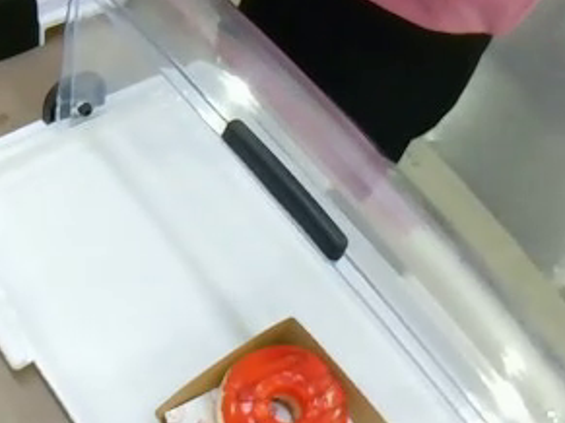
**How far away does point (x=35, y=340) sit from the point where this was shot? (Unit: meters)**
Approximately 0.470 m

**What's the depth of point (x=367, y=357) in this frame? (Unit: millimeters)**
Approximately 542 mm

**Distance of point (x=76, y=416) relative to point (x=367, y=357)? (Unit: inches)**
Approximately 9.1 in

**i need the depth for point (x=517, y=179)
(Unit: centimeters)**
Approximately 214.8 cm

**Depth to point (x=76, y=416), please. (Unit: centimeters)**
Approximately 43.7 cm

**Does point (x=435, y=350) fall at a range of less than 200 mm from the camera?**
No

